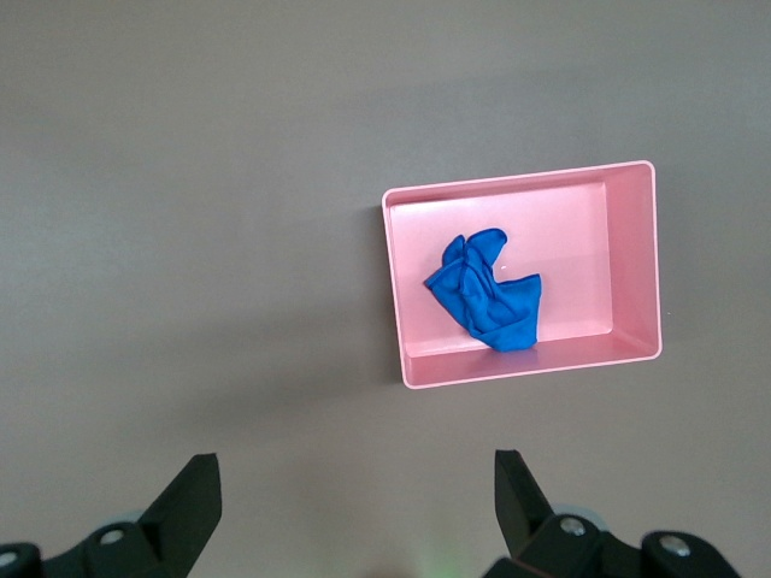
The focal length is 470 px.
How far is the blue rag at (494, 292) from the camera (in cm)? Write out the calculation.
True size ≈ 17.2 cm
Opposite edges: (450, 244), (536, 338)
Size in pixels = √((536 - 450)² + (338 - 244)²) = 127 px
Depth = focal length · true size / size in pixels = 470 · 17.2 / 127 = 63.7 cm
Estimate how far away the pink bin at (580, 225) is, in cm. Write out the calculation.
True size ≈ 32.7 cm
Opposite edges: (393, 290), (657, 260)
Size in pixels = √((657 - 393)² + (290 - 260)²) = 266 px
Depth = focal length · true size / size in pixels = 470 · 32.7 / 266 = 57.8 cm
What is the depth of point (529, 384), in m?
0.66
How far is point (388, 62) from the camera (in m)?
0.60
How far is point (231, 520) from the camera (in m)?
0.69
